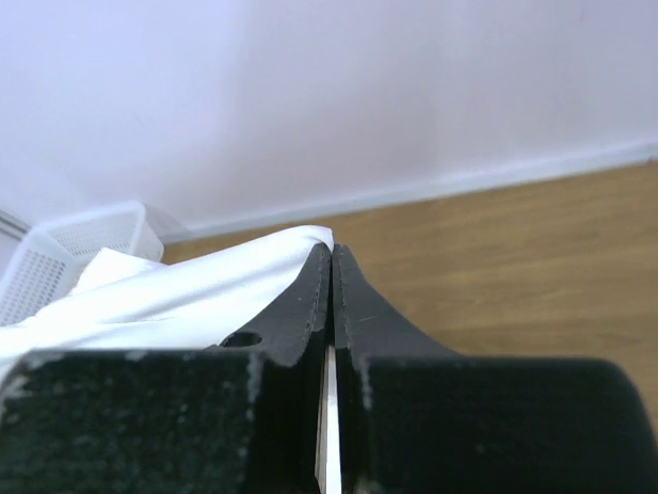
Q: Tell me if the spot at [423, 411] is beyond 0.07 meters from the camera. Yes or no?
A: No
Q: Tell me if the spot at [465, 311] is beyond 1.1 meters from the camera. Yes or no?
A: No
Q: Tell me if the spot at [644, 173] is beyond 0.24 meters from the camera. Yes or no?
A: Yes
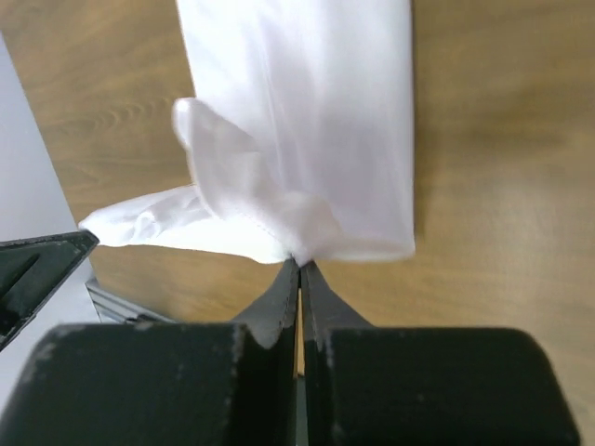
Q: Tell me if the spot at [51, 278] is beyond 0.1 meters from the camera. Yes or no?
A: Yes
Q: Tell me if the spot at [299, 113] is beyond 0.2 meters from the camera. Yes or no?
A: Yes
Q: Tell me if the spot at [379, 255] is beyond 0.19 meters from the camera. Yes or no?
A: Yes
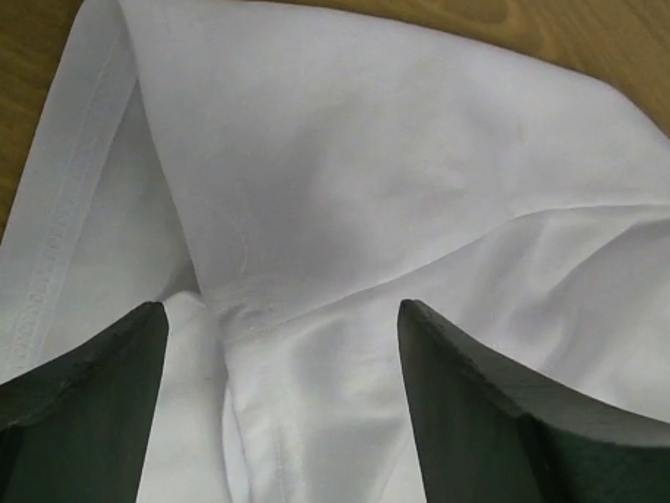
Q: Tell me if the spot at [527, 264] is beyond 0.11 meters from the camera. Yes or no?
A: Yes
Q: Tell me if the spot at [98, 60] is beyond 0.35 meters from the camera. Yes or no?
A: No
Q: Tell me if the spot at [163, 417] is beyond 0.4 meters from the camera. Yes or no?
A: No
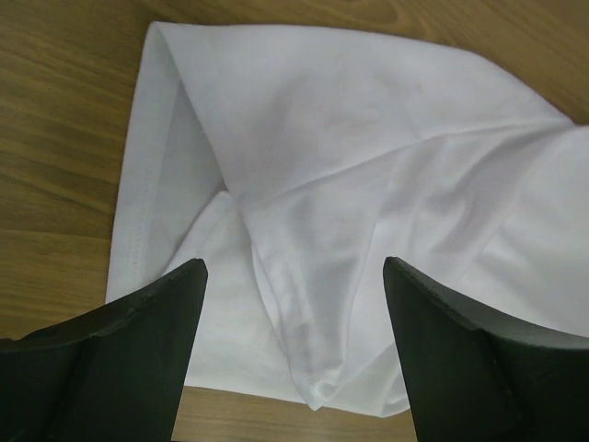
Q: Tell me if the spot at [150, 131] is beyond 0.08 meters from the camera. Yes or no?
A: Yes
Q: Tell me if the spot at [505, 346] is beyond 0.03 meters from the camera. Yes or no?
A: Yes
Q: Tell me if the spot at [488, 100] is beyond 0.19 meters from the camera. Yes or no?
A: Yes
